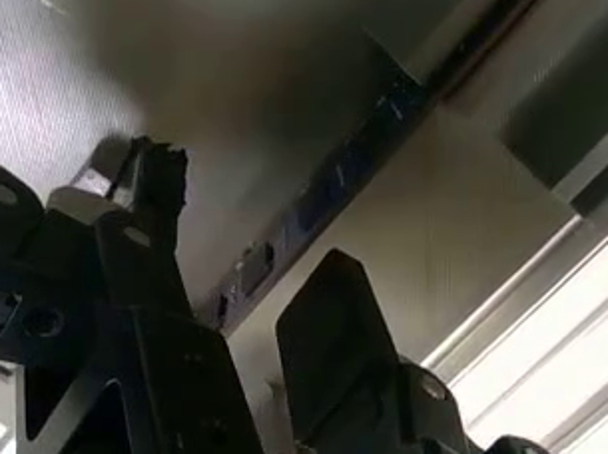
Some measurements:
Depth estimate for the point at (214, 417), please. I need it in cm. 8.0 centimetres
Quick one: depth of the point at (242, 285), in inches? 6.5 inches
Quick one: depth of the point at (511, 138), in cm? 16.4 centimetres
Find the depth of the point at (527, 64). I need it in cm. 15.6 centimetres
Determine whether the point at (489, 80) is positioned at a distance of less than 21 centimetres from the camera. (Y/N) Y
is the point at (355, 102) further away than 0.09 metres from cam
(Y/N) Y
